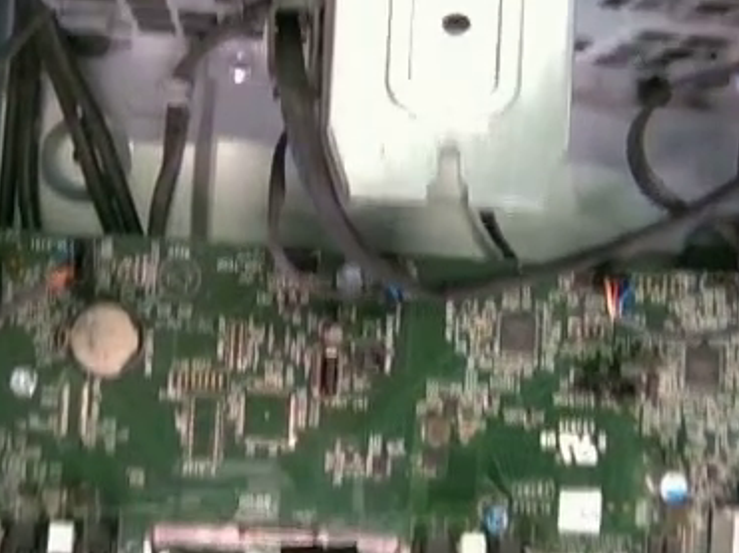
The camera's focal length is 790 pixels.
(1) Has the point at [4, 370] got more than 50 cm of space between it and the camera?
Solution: no
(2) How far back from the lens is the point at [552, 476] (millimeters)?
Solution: around 248 mm
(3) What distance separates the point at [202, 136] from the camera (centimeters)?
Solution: around 24.3 cm
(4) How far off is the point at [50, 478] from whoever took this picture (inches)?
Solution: around 8.9 in
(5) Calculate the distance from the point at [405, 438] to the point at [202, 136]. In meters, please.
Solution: around 0.112 m
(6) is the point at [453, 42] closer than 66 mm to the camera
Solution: no
